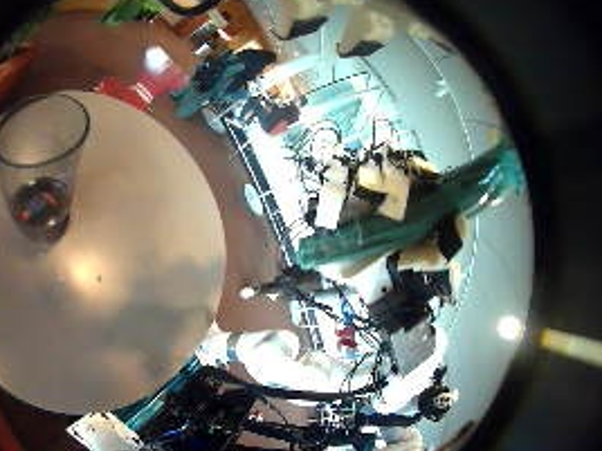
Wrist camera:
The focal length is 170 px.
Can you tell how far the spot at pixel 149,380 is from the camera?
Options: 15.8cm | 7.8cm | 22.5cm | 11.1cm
15.8cm
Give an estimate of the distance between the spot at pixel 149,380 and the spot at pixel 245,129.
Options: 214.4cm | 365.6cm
365.6cm
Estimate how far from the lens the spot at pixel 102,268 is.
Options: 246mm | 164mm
164mm
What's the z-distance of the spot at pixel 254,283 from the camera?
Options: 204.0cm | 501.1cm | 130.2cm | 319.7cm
204.0cm
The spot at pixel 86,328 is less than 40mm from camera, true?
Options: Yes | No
No
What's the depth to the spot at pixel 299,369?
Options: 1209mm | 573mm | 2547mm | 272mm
272mm
